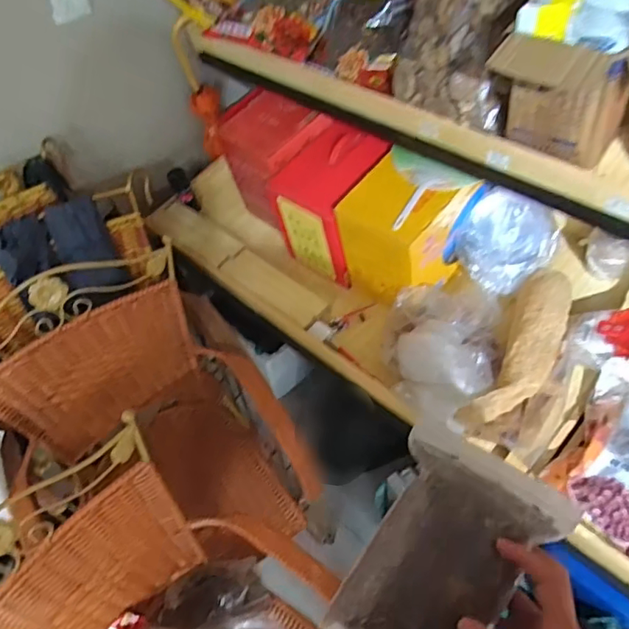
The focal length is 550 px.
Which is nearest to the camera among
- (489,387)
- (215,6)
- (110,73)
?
(489,387)

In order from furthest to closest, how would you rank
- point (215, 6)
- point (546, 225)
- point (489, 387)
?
1. point (215, 6)
2. point (546, 225)
3. point (489, 387)

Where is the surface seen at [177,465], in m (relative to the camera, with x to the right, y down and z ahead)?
(-0.342, 0.375, 1.364)

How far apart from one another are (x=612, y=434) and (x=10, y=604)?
0.99 metres

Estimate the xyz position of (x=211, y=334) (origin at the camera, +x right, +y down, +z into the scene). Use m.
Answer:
(-0.244, 0.046, 1.293)

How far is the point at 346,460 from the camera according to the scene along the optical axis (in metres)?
1.79

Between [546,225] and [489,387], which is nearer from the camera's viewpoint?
[489,387]

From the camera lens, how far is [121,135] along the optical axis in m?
1.55

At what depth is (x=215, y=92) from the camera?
1.56 meters

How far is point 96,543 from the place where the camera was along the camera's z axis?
865 millimetres

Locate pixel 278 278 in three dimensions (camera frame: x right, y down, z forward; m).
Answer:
(-0.091, -0.091, 1.391)

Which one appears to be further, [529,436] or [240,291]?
[240,291]

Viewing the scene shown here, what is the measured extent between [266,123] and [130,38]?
1.453ft

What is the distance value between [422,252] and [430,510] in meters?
0.70

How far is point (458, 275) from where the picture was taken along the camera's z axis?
4.276ft

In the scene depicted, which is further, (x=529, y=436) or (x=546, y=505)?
(x=529, y=436)

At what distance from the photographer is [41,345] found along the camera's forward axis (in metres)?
1.01

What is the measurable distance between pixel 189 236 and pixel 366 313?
51.6 cm

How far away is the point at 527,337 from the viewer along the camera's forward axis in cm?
104.1

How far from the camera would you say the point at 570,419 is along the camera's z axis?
1032mm

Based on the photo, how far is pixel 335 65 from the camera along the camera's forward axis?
1118 mm

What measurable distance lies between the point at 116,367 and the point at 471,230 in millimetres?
814

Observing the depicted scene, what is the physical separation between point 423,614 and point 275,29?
3.718 feet
